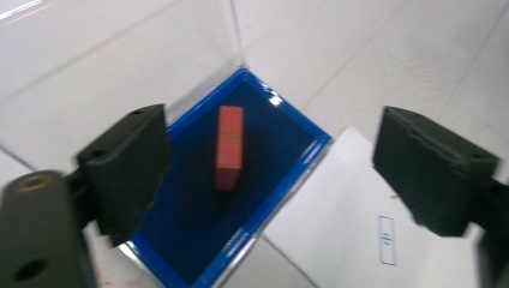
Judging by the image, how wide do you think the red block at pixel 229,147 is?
1.2 centimeters
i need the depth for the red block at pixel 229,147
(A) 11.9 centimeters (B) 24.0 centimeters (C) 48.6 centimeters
A
